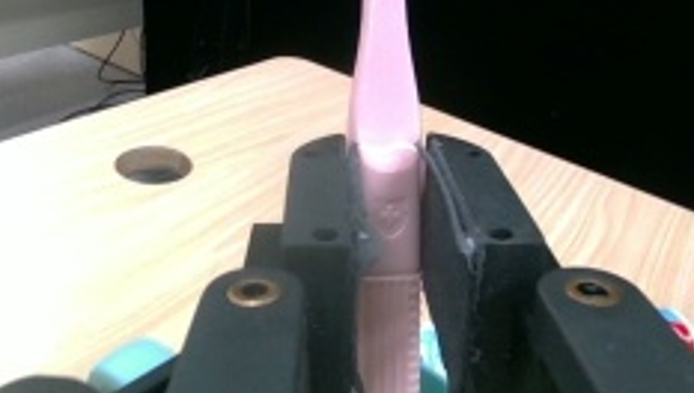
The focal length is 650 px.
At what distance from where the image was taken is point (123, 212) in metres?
0.365

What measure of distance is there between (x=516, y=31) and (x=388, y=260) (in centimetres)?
108.9

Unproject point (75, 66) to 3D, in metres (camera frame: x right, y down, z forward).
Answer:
(-0.820, -0.391, 1.893)

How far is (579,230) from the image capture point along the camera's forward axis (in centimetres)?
43.5

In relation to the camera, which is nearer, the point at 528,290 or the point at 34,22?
the point at 528,290

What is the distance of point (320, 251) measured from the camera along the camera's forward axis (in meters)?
0.073

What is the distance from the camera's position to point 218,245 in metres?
0.356

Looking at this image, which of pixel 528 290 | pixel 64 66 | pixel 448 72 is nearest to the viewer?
pixel 528 290

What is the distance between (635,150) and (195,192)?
86.3 cm

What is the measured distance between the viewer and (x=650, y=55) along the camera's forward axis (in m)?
0.985

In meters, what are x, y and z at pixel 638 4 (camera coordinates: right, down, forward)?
(0.443, -0.293, 0.975)

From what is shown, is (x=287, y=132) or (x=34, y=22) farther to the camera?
(x=34, y=22)

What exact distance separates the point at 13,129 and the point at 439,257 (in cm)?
170.9

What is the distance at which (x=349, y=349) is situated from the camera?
0.075 m

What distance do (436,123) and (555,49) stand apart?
624 mm

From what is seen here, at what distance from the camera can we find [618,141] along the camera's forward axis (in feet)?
3.484

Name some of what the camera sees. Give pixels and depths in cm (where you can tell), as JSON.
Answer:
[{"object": "pink plastic toothbrush", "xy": [385, 72], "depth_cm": 9.3}, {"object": "cup", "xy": [141, 364]}]

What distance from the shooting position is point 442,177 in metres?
0.088
